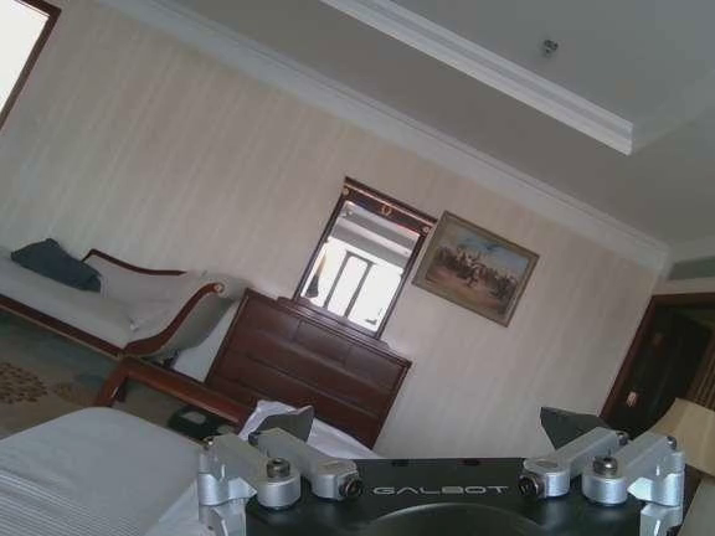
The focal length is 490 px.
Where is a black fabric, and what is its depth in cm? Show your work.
Location: (42, 257)
Endpoints: (52, 278), (64, 251)
Apparent size = sqrt((64 - 52)**2 + (278 - 251)**2) = 30 px
Real size ~ 19.5 cm
Depth = focal length * real size / apparent size = 490 * 19.5 / 30 = 318.5 cm
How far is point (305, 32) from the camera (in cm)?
300.0
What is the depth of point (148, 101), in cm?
345.8
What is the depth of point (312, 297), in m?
3.524
